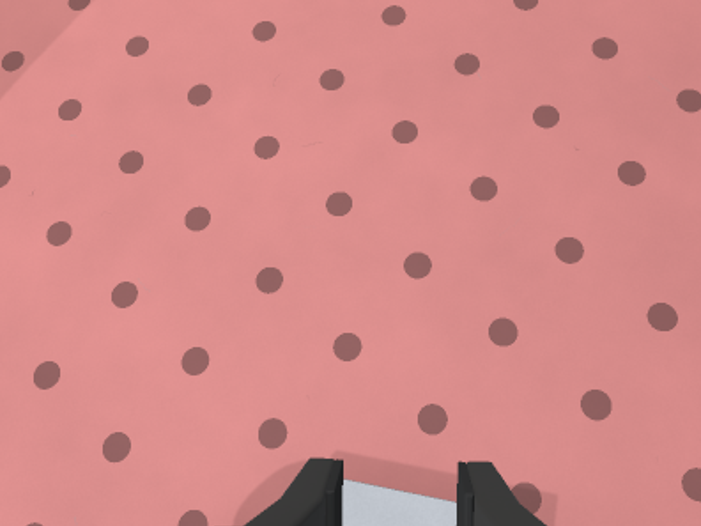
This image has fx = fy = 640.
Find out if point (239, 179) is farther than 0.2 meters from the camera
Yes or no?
Yes.
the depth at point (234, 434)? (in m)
Close to 0.228 meters.
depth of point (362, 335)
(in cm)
Maybe 23.2 centimeters.
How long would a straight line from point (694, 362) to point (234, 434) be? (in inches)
About 6.3 inches, straight-line.
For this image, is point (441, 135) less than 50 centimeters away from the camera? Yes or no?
Yes.
